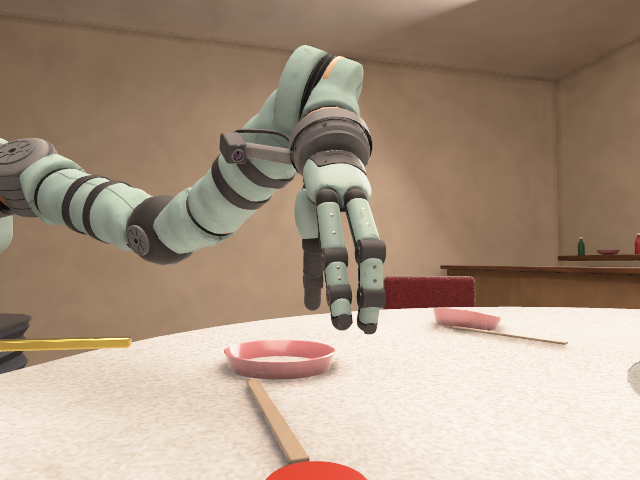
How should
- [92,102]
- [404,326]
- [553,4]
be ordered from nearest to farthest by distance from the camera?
[404,326], [553,4], [92,102]

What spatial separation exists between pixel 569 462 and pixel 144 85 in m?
4.57

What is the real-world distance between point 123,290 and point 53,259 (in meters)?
0.66

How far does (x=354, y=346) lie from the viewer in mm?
834

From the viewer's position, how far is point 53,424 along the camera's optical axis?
1.372 ft

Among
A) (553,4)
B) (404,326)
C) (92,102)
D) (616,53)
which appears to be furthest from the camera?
(616,53)

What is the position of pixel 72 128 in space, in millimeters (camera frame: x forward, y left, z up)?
(4004, 2285, 1029)

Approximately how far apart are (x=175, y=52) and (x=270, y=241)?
206.8 cm

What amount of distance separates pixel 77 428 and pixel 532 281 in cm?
351.2

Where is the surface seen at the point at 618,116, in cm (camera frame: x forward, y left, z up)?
(436.5, -300.4, 124.3)

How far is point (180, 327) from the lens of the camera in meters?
4.12

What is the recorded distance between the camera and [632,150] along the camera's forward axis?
4.21m

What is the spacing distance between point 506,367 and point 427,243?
13.635ft

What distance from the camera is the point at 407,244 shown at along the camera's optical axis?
4682 mm

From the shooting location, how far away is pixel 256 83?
4407mm

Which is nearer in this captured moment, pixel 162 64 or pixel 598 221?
pixel 162 64

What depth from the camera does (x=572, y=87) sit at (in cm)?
495.3

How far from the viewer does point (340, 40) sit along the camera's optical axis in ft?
14.09

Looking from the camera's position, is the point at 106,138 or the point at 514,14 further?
the point at 106,138

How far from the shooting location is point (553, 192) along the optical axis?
5126 millimetres

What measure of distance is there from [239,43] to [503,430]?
4.62m

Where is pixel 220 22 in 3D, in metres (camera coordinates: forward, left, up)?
(3.999, 0.917, 2.005)
